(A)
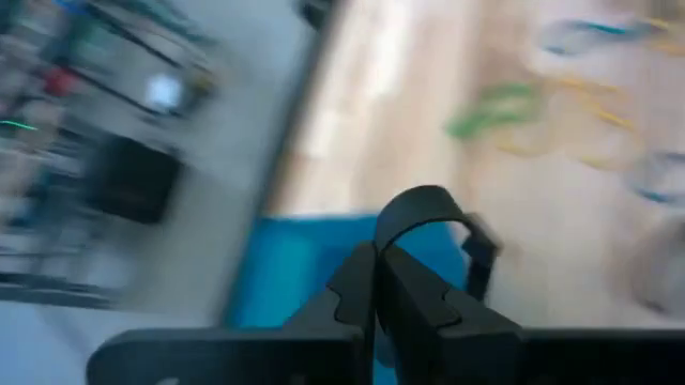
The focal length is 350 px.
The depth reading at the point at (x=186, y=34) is two hundred ninety-two centimetres.
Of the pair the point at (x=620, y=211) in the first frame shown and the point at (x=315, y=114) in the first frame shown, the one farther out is the point at (x=315, y=114) in the first frame shown.
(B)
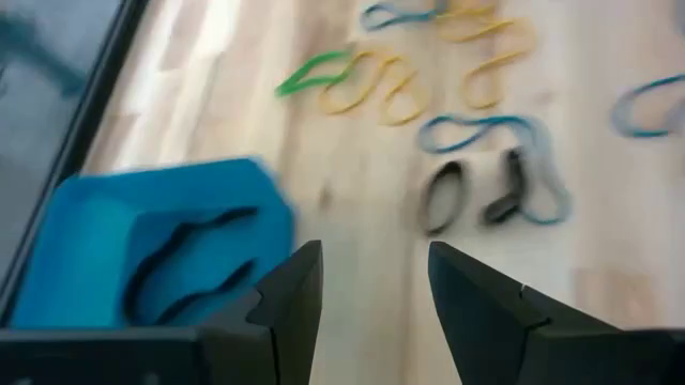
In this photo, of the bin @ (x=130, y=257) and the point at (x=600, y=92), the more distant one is the bin @ (x=130, y=257).
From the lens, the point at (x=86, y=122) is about thirty-seven centimetres away.
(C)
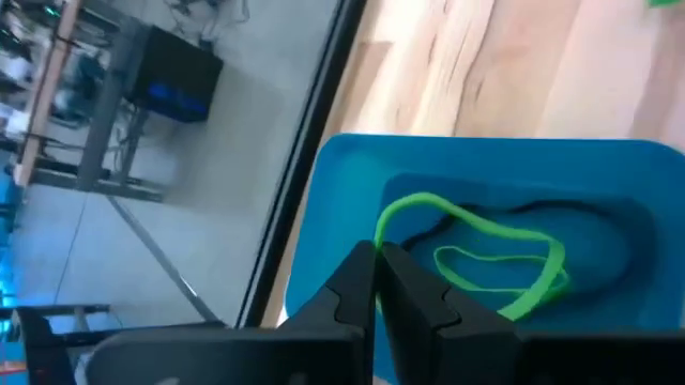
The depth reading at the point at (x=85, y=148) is two hundred twenty-six centimetres.
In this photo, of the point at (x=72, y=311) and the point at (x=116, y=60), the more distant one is the point at (x=72, y=311).
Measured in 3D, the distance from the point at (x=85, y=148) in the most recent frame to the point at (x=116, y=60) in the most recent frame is sixty-one centimetres.
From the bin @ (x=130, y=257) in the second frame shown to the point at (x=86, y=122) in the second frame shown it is seventeen centimetres.
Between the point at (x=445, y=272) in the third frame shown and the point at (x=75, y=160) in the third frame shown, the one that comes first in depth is the point at (x=445, y=272) in the third frame shown.
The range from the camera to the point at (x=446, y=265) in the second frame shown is nine centimetres.
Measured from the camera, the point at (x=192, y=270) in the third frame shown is two hundred fifteen centimetres away.
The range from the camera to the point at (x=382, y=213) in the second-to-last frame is twenty-six centimetres.
